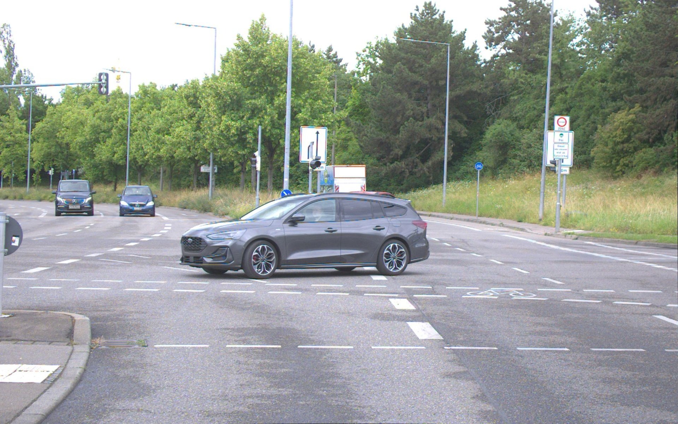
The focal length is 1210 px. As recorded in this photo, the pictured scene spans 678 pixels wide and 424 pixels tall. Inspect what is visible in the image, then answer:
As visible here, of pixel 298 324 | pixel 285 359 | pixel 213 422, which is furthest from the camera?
pixel 298 324

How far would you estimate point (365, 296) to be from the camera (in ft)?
56.3

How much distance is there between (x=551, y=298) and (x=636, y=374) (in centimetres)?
721

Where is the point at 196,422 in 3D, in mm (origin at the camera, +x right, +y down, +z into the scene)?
(-909, 1379, 7826)

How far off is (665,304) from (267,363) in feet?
26.2

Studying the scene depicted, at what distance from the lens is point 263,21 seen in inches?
2522

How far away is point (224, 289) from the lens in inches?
711

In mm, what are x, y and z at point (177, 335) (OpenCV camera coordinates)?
(-1607, 1285, 12221)

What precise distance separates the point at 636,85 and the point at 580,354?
221 feet

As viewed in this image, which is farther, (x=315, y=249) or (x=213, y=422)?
(x=315, y=249)

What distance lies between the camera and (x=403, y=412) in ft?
27.2

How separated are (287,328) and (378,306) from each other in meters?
2.92

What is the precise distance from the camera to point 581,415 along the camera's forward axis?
26.8ft

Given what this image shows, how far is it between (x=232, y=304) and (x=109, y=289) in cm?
283

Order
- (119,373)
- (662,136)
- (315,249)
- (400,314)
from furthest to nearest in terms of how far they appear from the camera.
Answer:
1. (662,136)
2. (315,249)
3. (400,314)
4. (119,373)

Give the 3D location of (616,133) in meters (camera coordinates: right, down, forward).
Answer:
(16.98, -4.50, 73.41)

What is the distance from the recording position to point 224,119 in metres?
65.8

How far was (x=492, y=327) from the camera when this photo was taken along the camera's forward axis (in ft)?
43.9

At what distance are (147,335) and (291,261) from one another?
8.24 meters

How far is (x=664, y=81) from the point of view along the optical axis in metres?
70.7

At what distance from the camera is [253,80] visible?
64477 millimetres

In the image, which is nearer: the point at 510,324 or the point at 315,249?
the point at 510,324

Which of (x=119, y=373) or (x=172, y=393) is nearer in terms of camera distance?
(x=172, y=393)
